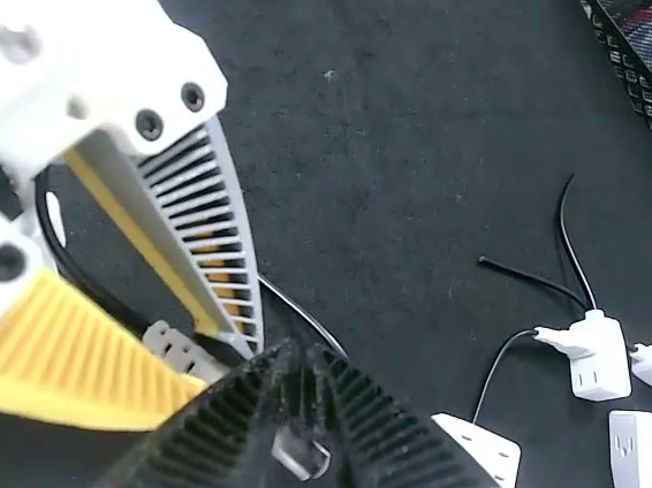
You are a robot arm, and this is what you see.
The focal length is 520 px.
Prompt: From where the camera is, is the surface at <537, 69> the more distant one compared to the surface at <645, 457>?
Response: Yes.

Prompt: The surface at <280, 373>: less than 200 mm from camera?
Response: Yes.

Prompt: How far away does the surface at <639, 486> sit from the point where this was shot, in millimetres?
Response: 305

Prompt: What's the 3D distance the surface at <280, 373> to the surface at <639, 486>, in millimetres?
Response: 295

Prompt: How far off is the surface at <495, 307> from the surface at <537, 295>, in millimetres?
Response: 35

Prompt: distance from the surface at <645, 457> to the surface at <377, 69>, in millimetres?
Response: 287

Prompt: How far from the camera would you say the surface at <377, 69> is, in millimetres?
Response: 335

